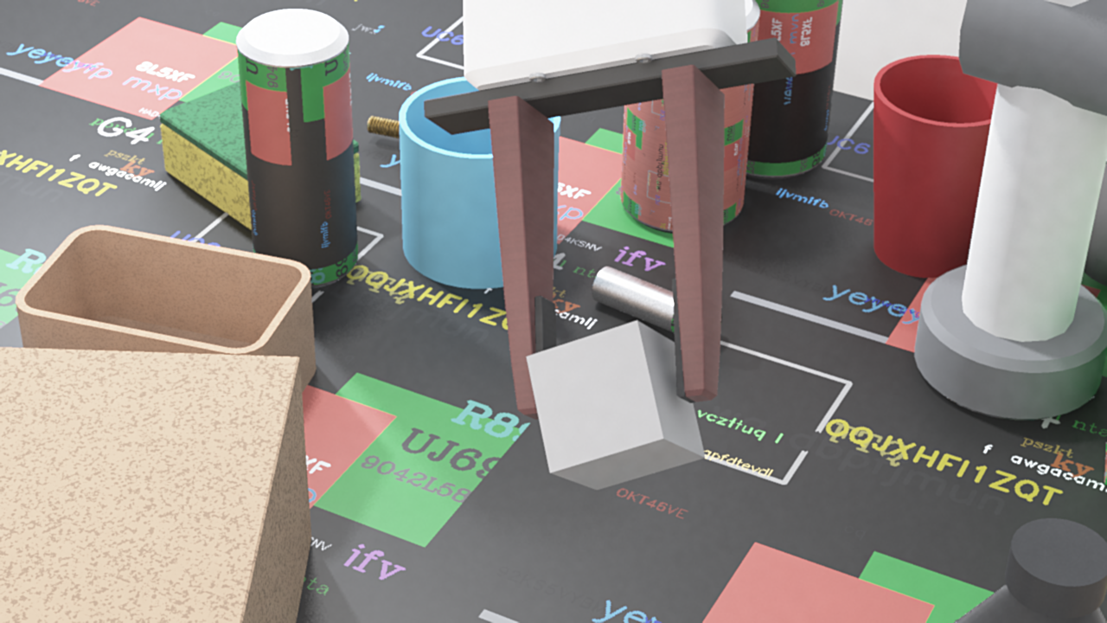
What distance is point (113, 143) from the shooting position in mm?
1138

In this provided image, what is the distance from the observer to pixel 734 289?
1034 millimetres

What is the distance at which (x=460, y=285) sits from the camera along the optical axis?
40.54 inches

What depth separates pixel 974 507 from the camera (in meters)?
0.901

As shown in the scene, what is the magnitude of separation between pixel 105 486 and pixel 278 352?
0.177m

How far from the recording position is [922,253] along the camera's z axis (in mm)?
1035

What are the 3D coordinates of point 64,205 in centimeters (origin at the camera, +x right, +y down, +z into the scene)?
(-26.1, -5.7, 108.5)

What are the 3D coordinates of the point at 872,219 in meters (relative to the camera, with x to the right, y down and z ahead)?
(0.171, -0.049, 1.089)

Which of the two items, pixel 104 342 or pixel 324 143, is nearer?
pixel 104 342

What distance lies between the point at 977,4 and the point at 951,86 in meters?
0.185

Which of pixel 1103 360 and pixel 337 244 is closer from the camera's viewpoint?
pixel 1103 360

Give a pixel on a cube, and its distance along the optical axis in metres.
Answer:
(613,407), 0.569 metres

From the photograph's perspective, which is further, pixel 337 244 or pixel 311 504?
pixel 337 244

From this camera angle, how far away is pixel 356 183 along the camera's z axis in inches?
42.64

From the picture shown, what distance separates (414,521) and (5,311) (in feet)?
0.851

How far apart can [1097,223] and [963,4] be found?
1.068 ft

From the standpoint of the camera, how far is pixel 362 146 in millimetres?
1140

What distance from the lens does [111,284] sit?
38.89 inches

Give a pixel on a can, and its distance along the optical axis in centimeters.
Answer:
(299, 141), 97.1 centimeters
